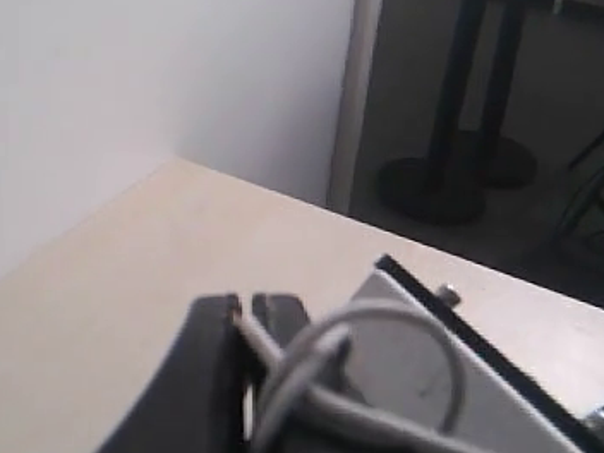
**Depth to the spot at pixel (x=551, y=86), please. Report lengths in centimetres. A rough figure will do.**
approx. 332 cm

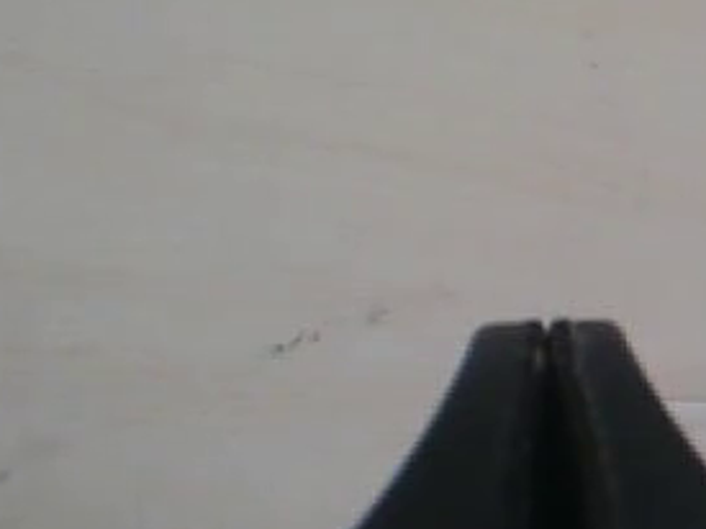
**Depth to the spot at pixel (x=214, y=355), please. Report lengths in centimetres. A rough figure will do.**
approx. 37 cm

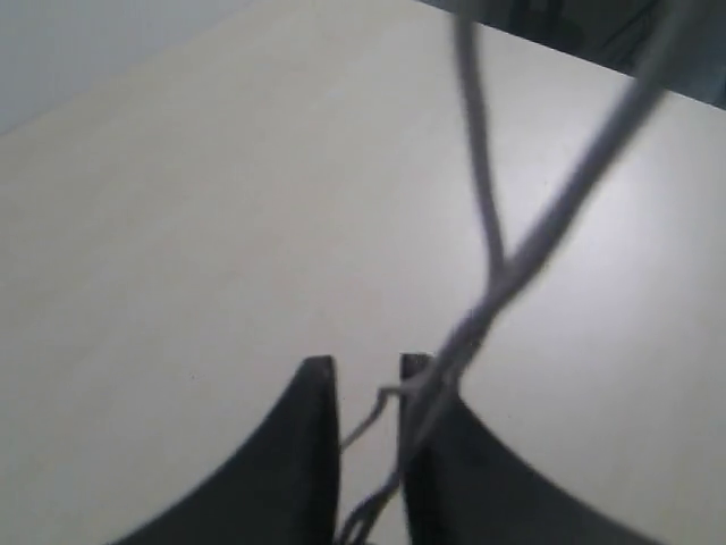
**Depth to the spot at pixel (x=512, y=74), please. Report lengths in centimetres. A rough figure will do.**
approx. 61 cm

